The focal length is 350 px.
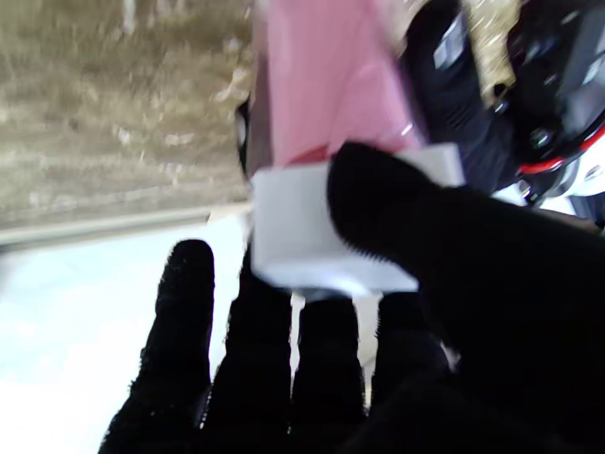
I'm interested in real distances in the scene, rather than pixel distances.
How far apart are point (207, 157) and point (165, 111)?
10.6 centimetres

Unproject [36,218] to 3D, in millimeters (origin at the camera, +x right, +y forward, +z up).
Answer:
(-297, 409, 9)

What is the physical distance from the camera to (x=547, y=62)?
6.09 inches

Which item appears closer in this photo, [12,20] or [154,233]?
[12,20]

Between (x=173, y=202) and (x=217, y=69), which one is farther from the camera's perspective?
(x=173, y=202)

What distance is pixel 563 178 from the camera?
7.48 inches

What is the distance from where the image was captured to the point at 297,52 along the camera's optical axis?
0.387 ft

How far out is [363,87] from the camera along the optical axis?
0.332 ft

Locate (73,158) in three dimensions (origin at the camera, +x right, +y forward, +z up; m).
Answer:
(-0.203, 0.323, 0.061)

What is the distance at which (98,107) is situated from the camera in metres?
0.272

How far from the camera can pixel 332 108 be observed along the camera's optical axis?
0.347 feet

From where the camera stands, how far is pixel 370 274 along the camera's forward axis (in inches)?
3.41

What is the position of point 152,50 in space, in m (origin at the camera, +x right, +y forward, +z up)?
(-0.099, 0.237, 0.118)

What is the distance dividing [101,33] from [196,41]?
0.056 meters

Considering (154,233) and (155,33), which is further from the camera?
(154,233)

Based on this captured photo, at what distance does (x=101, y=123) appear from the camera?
0.289 meters

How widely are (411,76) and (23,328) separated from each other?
557mm

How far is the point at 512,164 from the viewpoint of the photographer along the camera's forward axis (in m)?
0.185

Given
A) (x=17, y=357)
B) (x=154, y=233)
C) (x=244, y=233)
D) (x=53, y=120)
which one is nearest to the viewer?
(x=53, y=120)

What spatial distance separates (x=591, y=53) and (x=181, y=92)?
0.891 feet

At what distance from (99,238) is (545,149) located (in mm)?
569

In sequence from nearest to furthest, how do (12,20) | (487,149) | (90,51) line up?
(487,149), (12,20), (90,51)

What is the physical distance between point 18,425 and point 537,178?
59.1 centimetres
